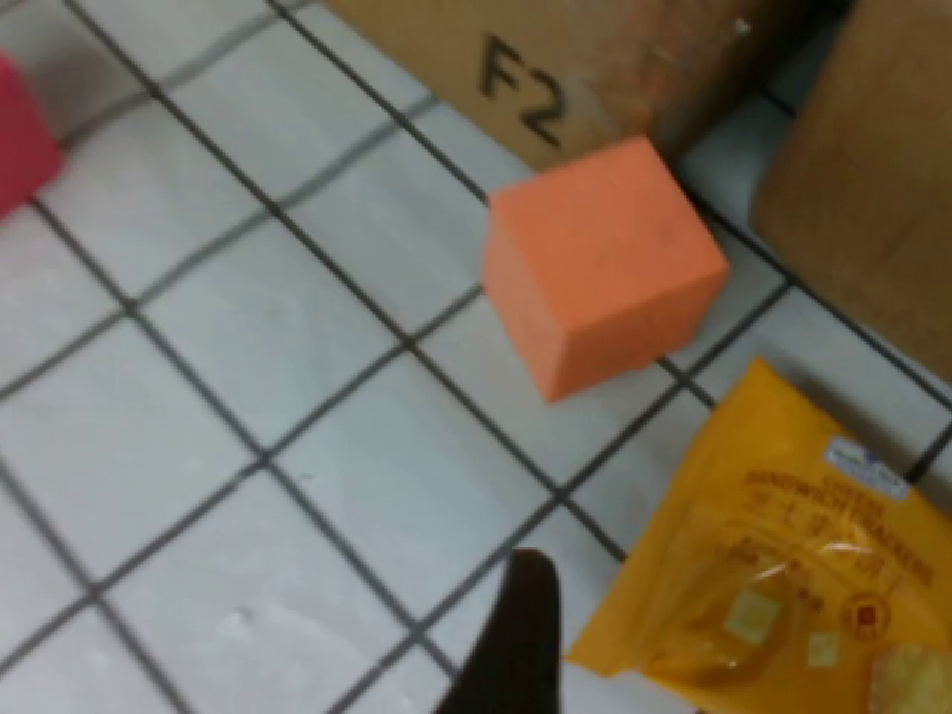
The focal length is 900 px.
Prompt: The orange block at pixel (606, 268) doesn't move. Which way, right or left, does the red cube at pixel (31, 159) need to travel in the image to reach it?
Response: Right.

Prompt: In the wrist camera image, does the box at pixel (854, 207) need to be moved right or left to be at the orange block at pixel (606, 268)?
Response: Left.

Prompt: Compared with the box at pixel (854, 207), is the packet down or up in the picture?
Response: Down.

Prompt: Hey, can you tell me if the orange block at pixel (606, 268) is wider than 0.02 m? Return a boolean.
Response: True

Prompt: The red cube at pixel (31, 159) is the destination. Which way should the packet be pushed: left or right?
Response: Left.

